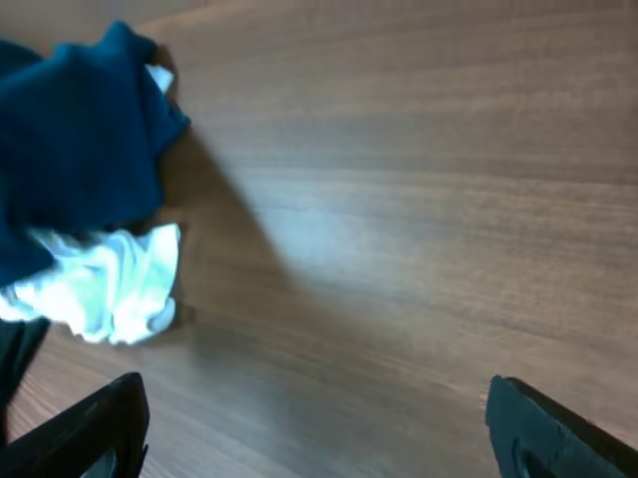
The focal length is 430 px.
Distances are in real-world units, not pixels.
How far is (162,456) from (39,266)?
187mm

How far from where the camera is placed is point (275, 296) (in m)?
0.35

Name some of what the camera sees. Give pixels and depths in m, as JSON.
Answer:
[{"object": "shirt", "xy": [25, 159], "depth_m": 0.363}]

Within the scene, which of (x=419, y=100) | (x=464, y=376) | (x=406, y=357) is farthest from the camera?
(x=419, y=100)

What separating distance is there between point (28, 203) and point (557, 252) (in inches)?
15.91

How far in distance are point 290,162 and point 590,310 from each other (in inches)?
10.35

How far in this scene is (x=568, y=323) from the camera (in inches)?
9.64

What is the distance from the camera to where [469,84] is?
0.33 metres

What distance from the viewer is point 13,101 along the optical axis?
36.3 cm

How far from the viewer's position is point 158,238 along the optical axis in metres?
0.44

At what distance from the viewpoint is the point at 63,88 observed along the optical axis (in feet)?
1.30

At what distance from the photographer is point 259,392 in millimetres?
334

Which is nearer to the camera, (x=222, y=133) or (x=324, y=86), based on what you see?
(x=324, y=86)

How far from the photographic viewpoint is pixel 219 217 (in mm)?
420

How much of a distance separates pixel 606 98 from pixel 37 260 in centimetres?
43.6

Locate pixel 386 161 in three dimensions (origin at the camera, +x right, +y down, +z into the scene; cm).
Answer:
(5.4, -6.2, 34.4)

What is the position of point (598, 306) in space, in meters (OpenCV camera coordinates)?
(0.159, 0.038, 0.240)

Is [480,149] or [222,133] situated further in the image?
[222,133]
